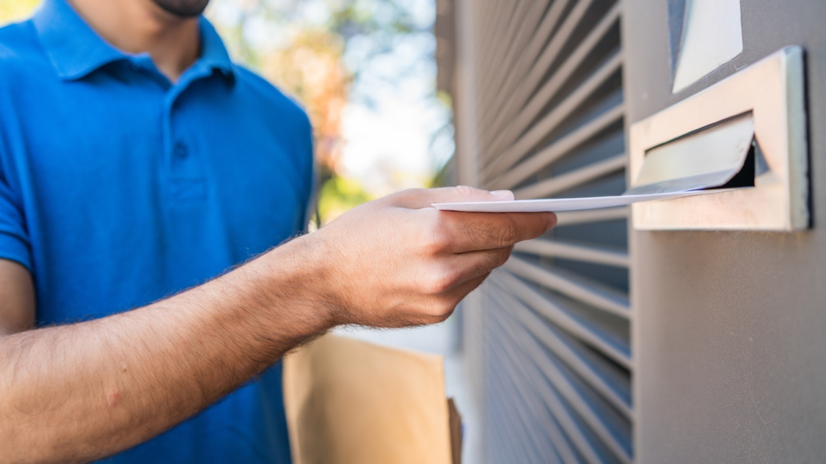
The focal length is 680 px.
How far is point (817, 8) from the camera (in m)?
0.348
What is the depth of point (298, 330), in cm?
58.9
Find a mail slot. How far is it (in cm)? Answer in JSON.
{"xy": [729, 153], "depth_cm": 39.3}
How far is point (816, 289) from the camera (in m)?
0.356
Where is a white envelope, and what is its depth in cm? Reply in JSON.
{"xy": [567, 202], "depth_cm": 39.0}
